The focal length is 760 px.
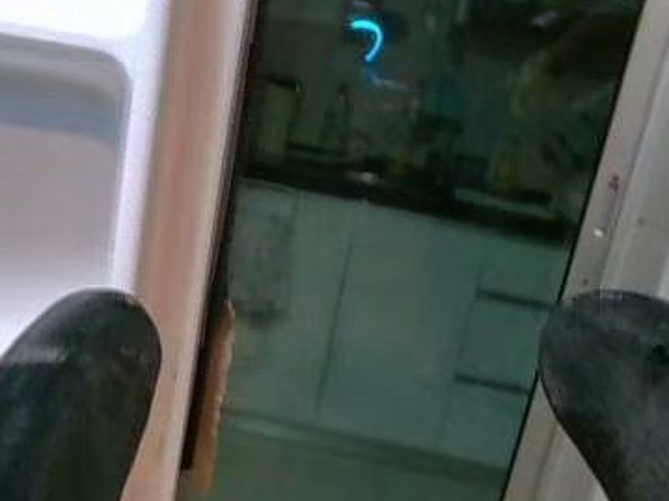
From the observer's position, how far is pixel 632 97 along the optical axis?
915 millimetres

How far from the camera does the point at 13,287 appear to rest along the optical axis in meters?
0.31

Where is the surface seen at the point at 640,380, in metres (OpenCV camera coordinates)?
(0.032, 0.014, 0.080)

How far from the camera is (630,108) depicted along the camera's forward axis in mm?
917

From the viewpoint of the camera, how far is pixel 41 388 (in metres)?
0.07

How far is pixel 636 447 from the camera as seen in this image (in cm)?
7.9

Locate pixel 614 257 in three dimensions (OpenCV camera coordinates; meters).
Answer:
(0.342, 0.010, 0.943)

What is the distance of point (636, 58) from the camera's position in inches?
35.90

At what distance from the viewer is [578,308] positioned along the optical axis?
0.10 metres

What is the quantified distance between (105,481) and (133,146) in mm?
208

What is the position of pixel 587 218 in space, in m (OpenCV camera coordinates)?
(0.319, -0.040, 0.972)

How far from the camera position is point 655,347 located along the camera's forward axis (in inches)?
3.17

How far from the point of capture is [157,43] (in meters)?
0.27
